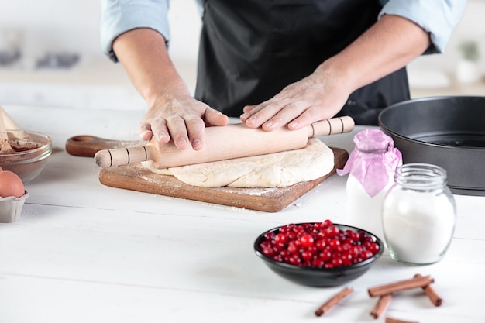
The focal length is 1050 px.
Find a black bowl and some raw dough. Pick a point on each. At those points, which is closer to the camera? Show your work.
Black bowl: at (319, 273), depth ≈ 124.0 cm
Raw dough: at (258, 169), depth ≈ 160.3 cm
Comparison: 124.0 < 160.3
Closer: black bowl
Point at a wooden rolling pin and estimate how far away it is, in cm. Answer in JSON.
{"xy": [225, 144], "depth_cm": 165.8}
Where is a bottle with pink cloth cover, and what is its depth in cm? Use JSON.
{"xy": [369, 179], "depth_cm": 140.9}
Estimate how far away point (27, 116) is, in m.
2.13
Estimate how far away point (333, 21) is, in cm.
202.9
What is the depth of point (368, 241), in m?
1.31
